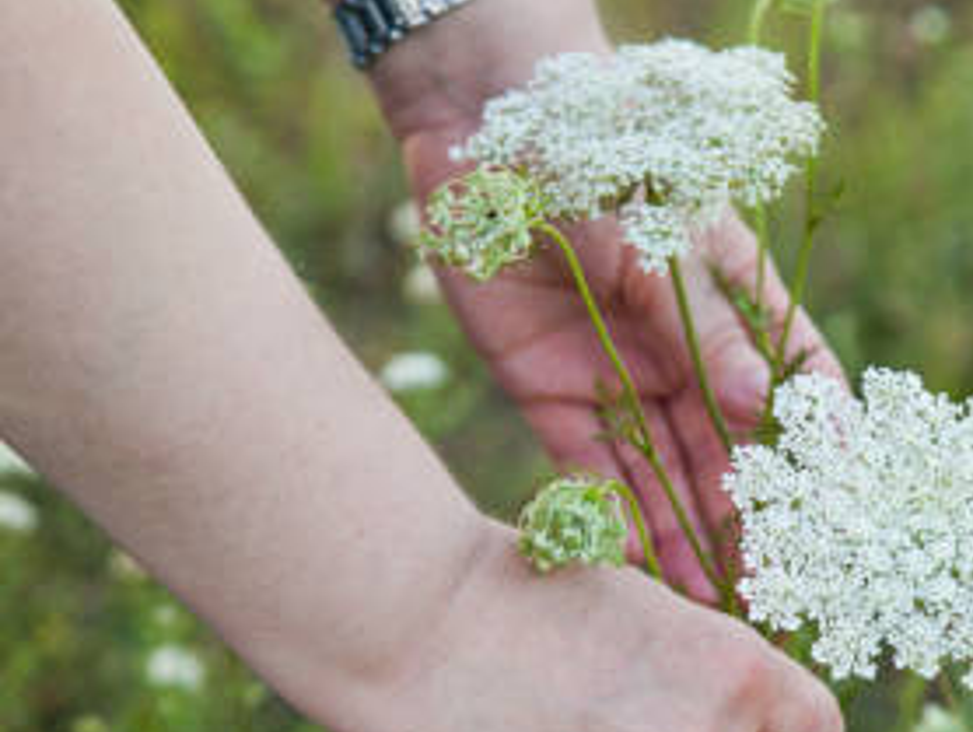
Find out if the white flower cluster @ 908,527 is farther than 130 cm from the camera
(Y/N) N
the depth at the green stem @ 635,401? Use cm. 57.4 cm
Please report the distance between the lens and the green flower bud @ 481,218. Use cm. 55.8 cm
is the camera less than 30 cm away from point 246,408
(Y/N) N
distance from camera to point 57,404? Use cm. 55.8 cm
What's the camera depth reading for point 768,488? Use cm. 55.5 cm
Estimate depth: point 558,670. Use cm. 58.3 cm
